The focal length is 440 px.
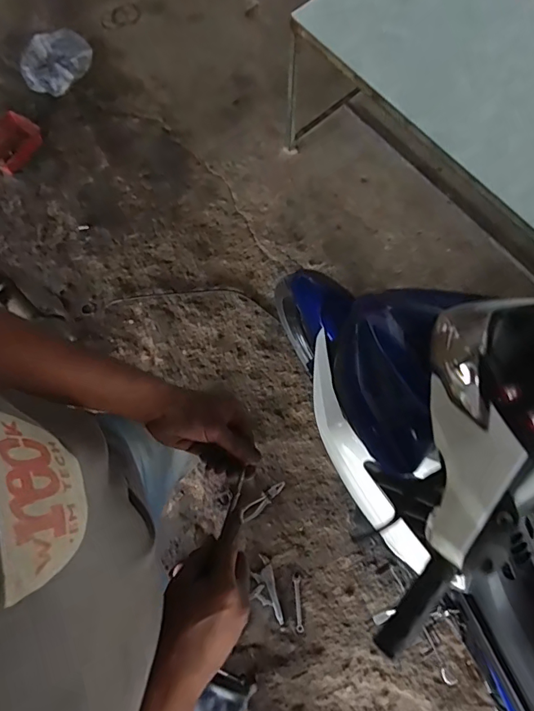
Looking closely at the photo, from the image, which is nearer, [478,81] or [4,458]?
[4,458]

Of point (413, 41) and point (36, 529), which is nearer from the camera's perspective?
point (36, 529)

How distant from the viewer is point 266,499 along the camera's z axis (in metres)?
1.382

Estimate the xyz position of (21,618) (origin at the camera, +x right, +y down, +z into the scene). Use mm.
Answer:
(-115, 123, 208)

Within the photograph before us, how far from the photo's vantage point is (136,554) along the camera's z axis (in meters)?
0.348

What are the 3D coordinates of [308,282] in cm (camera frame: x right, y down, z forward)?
(10.6, -18.6, 112.5)

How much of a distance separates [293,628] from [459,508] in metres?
1.086

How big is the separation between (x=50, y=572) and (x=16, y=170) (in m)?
1.824

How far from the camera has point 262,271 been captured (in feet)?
5.187

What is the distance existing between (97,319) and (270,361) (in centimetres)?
61.0

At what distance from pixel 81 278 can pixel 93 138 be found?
567 mm

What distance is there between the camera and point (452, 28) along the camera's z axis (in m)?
1.173

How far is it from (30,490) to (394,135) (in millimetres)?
1762

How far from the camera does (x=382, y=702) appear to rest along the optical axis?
4.168ft

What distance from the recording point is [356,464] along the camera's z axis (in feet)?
2.607

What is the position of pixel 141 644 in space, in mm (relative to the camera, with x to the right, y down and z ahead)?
(-92, 212, 326)

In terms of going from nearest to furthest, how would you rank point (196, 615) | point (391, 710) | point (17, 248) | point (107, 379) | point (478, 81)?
point (196, 615), point (107, 379), point (478, 81), point (391, 710), point (17, 248)

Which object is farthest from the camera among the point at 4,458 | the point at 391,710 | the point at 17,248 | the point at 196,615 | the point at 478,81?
the point at 17,248

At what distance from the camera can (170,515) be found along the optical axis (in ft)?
4.566

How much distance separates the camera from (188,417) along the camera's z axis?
1.653ft

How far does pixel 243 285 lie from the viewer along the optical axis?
5.167 ft

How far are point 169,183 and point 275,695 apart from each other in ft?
5.553

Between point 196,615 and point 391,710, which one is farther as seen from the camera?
point 391,710
